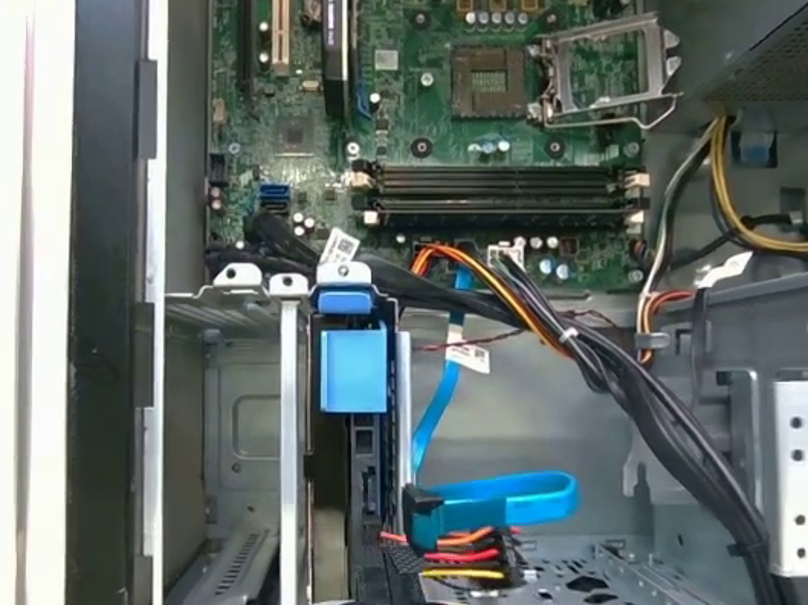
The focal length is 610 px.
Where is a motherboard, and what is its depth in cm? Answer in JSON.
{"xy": [378, 92], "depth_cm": 34.2}
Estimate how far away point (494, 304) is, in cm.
28.8
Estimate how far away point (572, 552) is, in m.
0.340
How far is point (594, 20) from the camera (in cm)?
34.2
